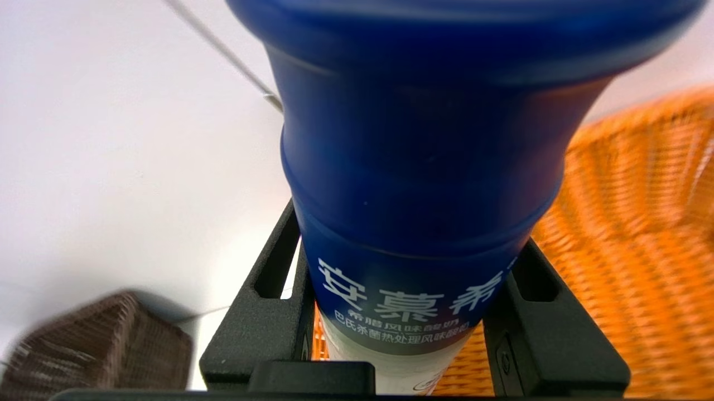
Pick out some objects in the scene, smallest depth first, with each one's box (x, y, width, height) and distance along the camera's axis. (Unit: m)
1. orange wicker basket: [434, 88, 280, 311], 0.246 m
2. brown wicker basket: [0, 292, 192, 109], 0.489 m

